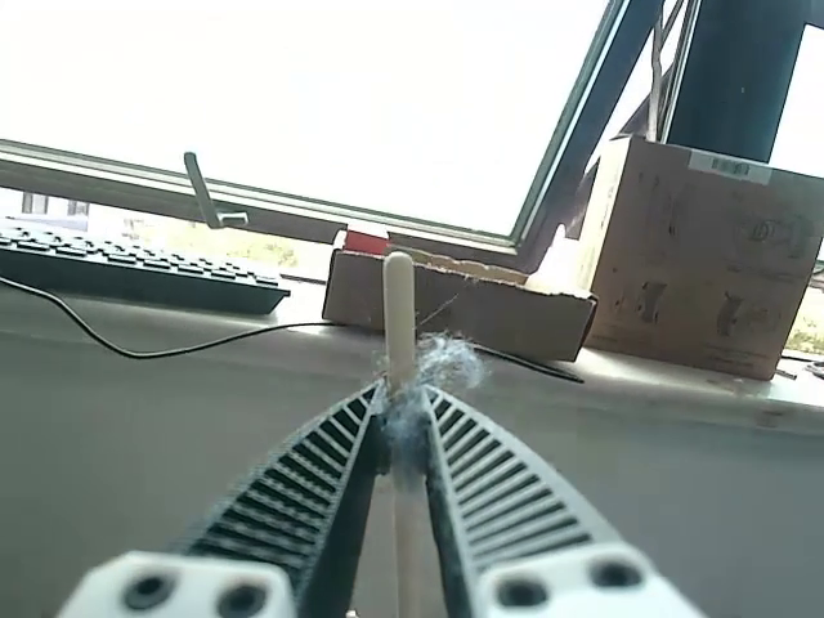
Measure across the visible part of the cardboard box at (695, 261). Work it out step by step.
True size ≈ 17.0 cm
Edge pixels: (675, 362), (718, 156)
Apparent size = √((718 - 675)² + (362 - 156)²) = 210 px
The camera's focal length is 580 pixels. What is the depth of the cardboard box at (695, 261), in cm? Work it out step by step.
Distance = focal length · true size / apparent size = 580 · 17.0 / 210 = 47.0 cm
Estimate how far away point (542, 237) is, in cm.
75.1
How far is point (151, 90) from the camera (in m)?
0.656
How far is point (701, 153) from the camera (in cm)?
46.1
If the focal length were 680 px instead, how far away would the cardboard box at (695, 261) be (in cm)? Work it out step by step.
Distance = focal length · true size / apparent size = 680 · 17.0 / 210 = 55.0 cm
